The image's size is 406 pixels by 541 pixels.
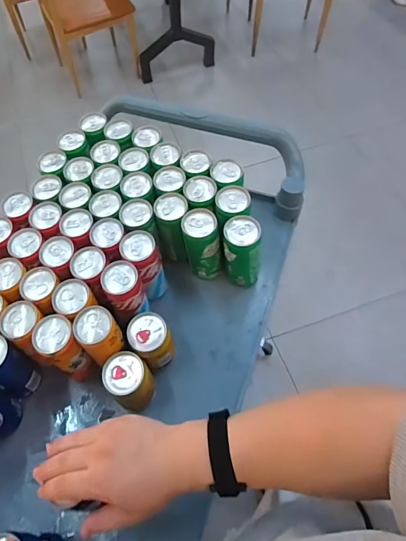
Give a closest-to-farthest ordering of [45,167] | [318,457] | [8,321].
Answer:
[318,457] → [8,321] → [45,167]

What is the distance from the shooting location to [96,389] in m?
0.64

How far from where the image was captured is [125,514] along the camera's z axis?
17.00 inches

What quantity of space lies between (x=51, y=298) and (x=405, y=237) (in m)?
1.96

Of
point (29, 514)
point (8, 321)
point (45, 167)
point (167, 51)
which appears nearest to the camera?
point (8, 321)

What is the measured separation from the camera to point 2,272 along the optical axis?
2.007 ft

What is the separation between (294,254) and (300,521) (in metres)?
2.20

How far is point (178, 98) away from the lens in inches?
96.46

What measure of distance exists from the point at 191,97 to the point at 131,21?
615 mm

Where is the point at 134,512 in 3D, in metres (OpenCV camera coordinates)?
(-0.070, 0.234, 0.431)

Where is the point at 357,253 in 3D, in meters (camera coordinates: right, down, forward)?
(0.790, -0.107, 2.181)

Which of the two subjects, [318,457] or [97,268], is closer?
[318,457]

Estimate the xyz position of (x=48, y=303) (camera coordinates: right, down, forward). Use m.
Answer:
(-0.225, 0.045, 0.575)

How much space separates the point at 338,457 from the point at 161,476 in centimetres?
17.4

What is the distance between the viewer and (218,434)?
43.9cm

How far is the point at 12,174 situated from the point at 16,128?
0.865ft

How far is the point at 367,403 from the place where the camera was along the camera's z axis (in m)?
0.38

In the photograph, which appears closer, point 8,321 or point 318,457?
point 318,457

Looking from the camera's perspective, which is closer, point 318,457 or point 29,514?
point 318,457

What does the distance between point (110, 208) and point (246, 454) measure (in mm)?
411

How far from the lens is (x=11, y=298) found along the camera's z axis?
0.58m

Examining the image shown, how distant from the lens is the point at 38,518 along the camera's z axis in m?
0.63

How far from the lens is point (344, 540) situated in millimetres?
332
